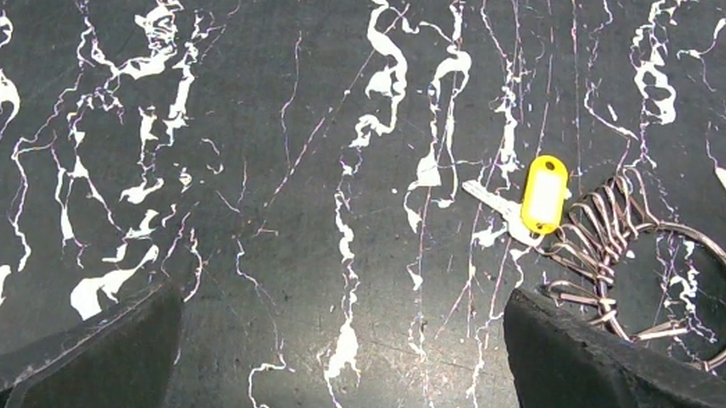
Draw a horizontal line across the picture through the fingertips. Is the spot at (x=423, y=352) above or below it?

below

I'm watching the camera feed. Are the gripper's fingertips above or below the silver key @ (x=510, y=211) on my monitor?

below

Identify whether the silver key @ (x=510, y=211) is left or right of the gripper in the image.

right

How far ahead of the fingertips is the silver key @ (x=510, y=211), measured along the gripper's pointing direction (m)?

0.121

